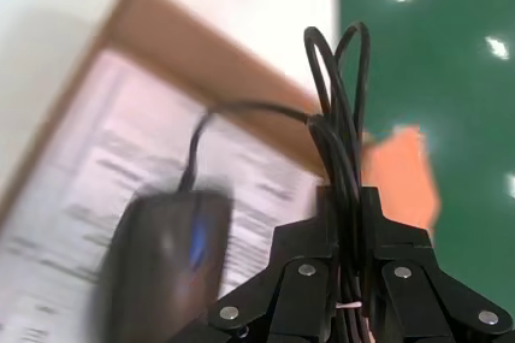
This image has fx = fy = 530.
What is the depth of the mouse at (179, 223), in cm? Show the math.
True size ≈ 5.4 cm
Opposite edges: (134, 199), (226, 248)
Apparent size = √((226 − 134)² + (248 − 199)²) = 104 px
Distance from the camera = focal length × true size ÷ apparent size = 530 × 5.4 ÷ 104 = 27.5 cm
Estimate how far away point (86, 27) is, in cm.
30.0
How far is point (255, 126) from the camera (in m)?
0.340
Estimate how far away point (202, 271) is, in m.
0.267
